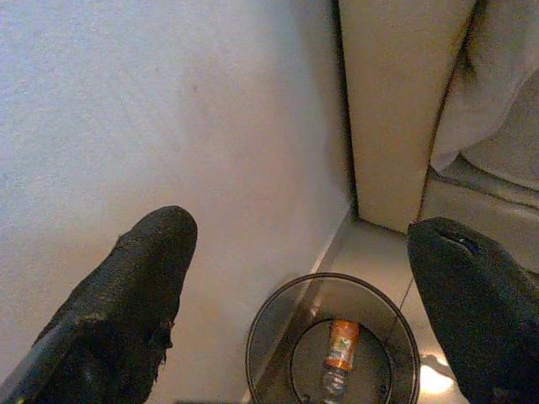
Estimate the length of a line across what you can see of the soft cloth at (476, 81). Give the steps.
True span: about 7.4 cm
Endpoints: (453, 74), (517, 95)
Span in pixels = sqrt((517 - 453)^2 + (95 - 74)^2) = 67 px
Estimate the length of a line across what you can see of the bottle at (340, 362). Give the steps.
True span: about 5.2 cm
Endpoints: (325, 360), (352, 365)
Span in pixels = sqrt((352 - 325)^2 + (365 - 360)^2) = 27 px
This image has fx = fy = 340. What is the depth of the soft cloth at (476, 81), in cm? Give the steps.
Depth = focal length * true span / span in pixels = 340 * 7.4 / 67 = 37.6 cm
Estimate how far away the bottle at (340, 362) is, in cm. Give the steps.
Depth = focal length * true span / span in pixels = 340 * 5.2 / 27 = 65.5 cm
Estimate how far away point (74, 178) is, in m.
0.21
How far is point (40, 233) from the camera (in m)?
0.20
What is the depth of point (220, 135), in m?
0.31
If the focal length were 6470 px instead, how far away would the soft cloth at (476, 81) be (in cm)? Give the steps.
Depth = focal length * true span / span in pixels = 6470 * 7.4 / 67 = 714.6 cm
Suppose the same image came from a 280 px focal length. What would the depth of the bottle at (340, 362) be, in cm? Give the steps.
Depth = focal length * true span / span in pixels = 280 * 5.2 / 27 = 53.9 cm
